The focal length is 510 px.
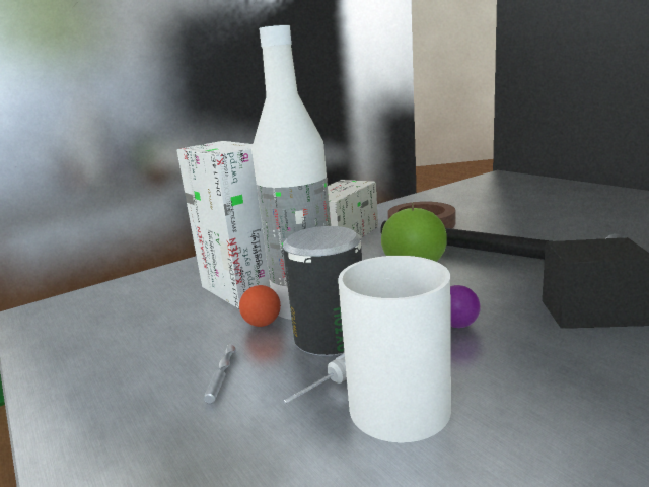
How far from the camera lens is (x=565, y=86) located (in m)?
0.982

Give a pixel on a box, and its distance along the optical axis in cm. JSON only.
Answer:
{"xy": [596, 283], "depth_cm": 47.7}

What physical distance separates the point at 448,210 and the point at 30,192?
720 millimetres

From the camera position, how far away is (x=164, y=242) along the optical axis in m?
1.051

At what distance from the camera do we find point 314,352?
0.483 meters

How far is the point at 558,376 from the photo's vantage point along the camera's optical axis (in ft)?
1.397

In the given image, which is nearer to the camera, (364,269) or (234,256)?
(364,269)

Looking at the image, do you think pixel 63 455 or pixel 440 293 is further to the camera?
pixel 63 455

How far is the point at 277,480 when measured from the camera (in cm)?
34.6

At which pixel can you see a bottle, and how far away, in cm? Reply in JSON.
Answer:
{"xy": [286, 160], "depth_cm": 50.3}

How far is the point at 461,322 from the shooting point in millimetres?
497

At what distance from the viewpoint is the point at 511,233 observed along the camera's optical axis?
76.0cm

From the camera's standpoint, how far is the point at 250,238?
58.6cm

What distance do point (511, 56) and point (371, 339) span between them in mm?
917

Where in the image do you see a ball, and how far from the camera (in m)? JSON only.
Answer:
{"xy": [462, 306], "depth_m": 0.492}

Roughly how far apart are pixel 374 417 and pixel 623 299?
0.279 metres

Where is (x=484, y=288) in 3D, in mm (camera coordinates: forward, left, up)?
(595, -187, -53)

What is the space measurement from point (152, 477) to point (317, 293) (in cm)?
19.4

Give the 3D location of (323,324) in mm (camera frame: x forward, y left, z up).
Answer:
(469, 0, -74)

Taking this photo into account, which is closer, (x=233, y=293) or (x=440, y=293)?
(x=440, y=293)
